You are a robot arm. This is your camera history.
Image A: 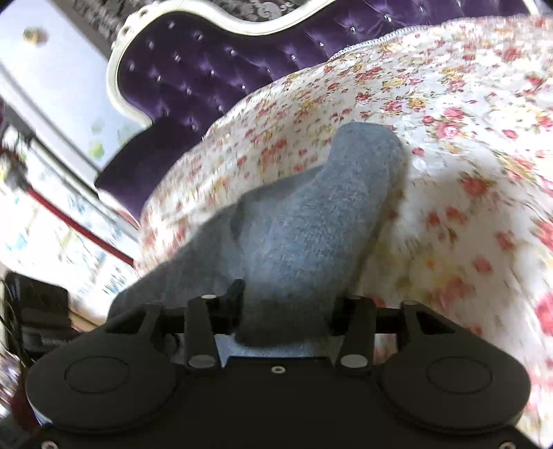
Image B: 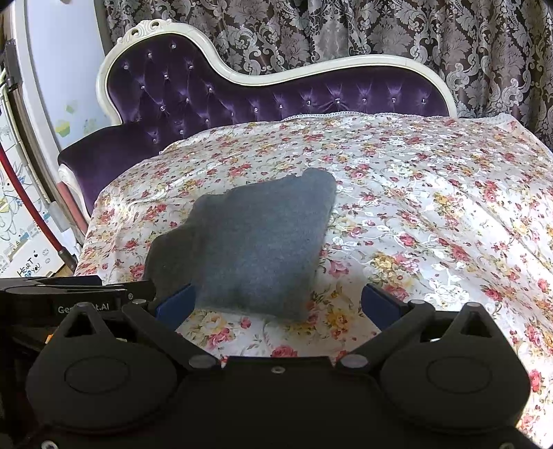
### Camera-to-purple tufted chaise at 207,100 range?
31.8 in

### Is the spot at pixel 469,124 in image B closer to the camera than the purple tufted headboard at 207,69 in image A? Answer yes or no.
Yes

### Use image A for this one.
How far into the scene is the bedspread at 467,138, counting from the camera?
6.7 in

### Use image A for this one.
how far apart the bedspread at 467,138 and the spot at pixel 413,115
2.8 in

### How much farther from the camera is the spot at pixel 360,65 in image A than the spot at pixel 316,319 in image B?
6.4 in

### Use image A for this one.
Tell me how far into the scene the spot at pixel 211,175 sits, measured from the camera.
17.6 in

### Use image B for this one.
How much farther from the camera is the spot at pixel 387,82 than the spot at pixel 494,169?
11.2 in

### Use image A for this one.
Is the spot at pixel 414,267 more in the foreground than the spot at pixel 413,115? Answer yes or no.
Yes

